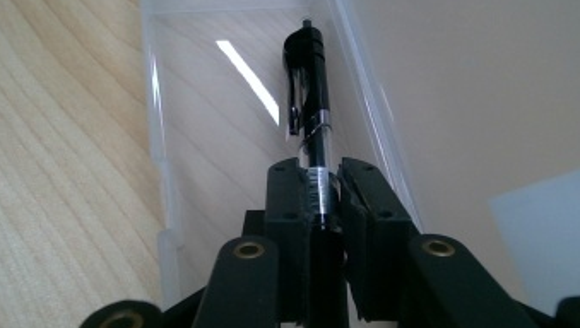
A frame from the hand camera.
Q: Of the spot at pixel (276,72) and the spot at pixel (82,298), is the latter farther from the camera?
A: no
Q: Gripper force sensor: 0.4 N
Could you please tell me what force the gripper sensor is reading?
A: 0.4 N
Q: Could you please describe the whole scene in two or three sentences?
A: A black gripper reaches in from the bottom of the view, with its two jaws on either side of a black and clear pen. The pen lies in a transparent plastic container, which rests on a light surface with a wood grain. A bright streak of reflected light is visible to the left of the pen.
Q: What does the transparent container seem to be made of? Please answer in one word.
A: Plastic
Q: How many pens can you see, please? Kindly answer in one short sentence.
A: There is one pen.
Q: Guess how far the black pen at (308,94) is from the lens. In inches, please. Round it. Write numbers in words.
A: four inches
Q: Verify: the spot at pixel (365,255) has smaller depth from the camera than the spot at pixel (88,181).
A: yes
